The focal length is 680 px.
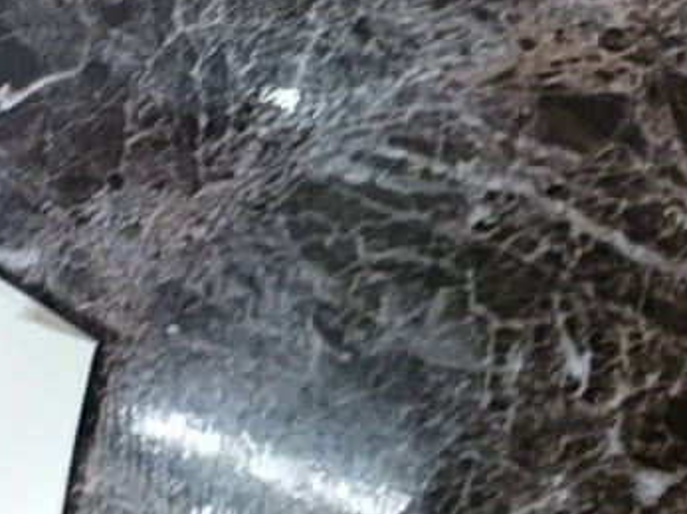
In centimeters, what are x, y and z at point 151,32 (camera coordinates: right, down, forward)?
(-3.4, -3.9, 11.1)

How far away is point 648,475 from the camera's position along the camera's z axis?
85 mm

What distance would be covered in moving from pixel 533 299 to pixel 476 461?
0.025m

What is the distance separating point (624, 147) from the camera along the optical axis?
86 millimetres

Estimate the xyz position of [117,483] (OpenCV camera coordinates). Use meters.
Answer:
(-0.043, 0.042, 0.118)

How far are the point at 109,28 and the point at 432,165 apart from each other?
6.5cm

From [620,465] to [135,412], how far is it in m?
0.081

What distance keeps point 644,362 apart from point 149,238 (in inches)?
3.17

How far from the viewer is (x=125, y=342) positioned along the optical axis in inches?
4.54

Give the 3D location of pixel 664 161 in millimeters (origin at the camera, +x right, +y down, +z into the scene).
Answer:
(43, -14, 84)

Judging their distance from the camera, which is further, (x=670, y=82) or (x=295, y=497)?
(x=295, y=497)

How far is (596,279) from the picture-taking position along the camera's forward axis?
0.088 m

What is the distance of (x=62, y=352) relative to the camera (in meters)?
0.118

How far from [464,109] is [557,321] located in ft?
0.106

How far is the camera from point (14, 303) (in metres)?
0.122

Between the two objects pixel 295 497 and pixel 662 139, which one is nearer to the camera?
pixel 662 139

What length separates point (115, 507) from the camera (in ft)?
0.388

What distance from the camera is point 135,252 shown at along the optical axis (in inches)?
4.47

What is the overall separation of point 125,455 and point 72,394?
1.5 centimetres

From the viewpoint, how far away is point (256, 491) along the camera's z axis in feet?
0.352
